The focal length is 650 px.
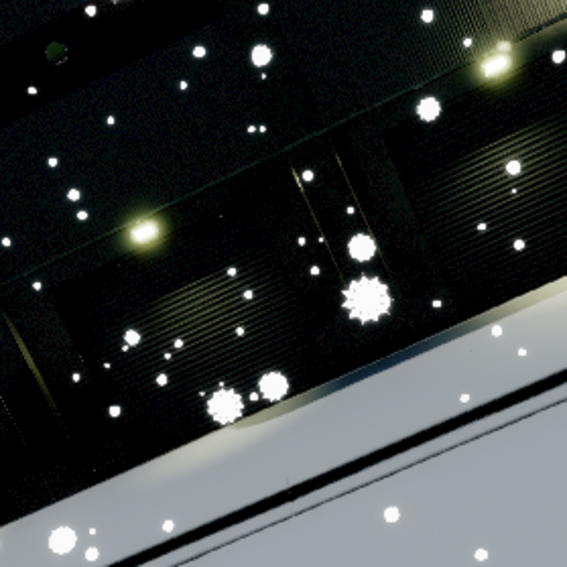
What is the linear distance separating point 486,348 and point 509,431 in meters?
3.24

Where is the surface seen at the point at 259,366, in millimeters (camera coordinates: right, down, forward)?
(-525, 1944, 14711)

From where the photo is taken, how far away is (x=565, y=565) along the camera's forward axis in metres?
5.04

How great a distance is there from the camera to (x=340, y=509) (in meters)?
8.05

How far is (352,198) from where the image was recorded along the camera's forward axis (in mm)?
13771

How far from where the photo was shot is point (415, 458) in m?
8.34

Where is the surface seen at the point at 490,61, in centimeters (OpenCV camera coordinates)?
(426, -447, 1344)

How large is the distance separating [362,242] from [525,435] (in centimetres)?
512

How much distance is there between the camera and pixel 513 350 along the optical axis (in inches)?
405

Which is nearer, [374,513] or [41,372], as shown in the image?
[374,513]

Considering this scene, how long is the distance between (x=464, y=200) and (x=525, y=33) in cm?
347

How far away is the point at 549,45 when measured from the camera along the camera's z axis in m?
13.5

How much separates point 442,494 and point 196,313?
8.56 metres

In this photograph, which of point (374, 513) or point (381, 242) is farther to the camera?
point (381, 242)

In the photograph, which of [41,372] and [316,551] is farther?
[41,372]

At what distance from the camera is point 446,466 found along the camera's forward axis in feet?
25.8

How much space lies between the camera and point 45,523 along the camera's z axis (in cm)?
1317

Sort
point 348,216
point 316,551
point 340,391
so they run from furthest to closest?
point 348,216, point 340,391, point 316,551

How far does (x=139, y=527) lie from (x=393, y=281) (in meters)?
7.12

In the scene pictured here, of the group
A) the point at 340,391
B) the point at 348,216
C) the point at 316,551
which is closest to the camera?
the point at 316,551

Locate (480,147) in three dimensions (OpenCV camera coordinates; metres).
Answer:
(4.27, -2.88, 14.08)

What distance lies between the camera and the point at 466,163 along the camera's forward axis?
14114 millimetres

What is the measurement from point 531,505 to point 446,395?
352 centimetres
